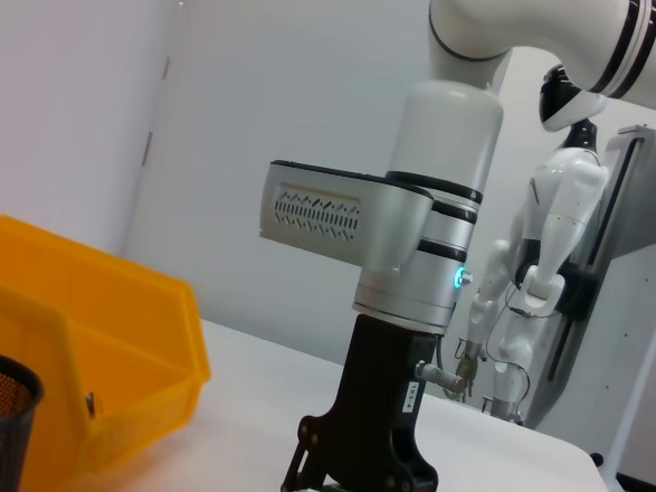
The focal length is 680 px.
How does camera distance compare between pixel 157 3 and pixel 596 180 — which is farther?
pixel 596 180

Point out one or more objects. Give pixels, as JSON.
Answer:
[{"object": "trash can", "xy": [82, 352]}]

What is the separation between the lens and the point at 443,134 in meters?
0.42

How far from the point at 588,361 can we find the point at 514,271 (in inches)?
13.71

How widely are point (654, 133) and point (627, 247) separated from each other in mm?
321

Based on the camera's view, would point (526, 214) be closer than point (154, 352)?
No

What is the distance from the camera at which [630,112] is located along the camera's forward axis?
99.13 inches

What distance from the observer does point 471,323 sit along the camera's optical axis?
97.99 inches

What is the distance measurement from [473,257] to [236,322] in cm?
186.9

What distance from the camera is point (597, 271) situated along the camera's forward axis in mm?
1969

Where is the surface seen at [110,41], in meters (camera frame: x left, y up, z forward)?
(0.218, 0.205, 0.689)

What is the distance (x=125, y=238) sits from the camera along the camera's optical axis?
0.88 meters

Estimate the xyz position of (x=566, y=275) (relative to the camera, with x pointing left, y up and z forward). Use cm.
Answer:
(-68.6, -8.6, 198.3)

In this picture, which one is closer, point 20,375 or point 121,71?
point 20,375

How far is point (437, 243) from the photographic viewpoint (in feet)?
1.34

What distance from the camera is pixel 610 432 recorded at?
203.3cm

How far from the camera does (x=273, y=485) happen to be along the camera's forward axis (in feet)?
1.66

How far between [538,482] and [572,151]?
1497 mm
